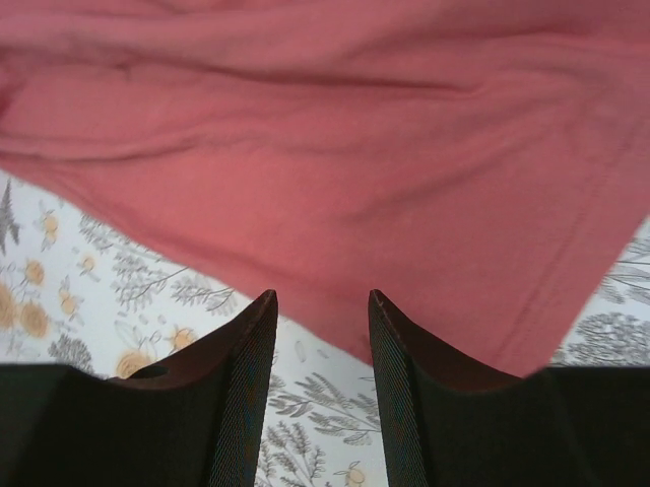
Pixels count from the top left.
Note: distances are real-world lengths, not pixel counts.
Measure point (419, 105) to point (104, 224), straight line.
21.4 centimeters or so.
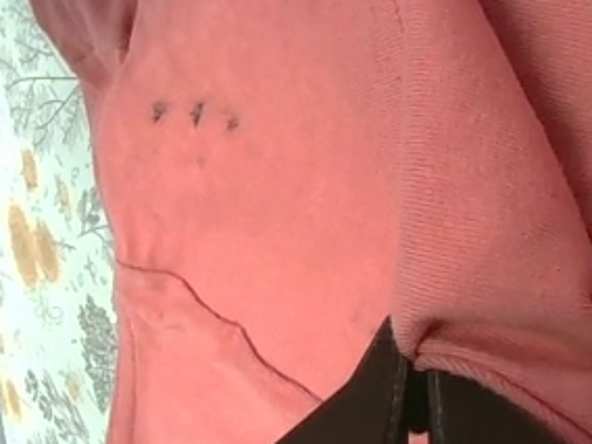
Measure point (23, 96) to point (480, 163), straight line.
30.4 centimeters or so.
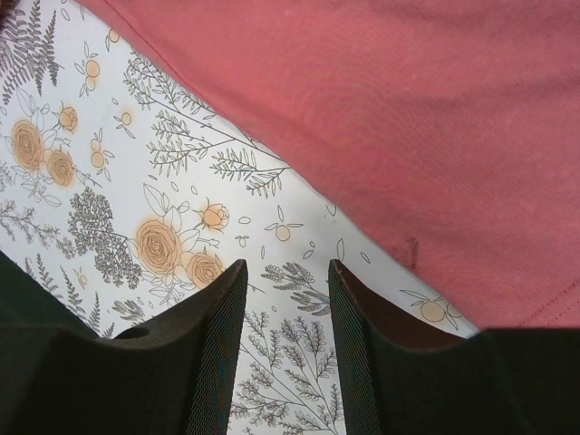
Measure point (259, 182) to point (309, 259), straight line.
5.2 centimeters or so.
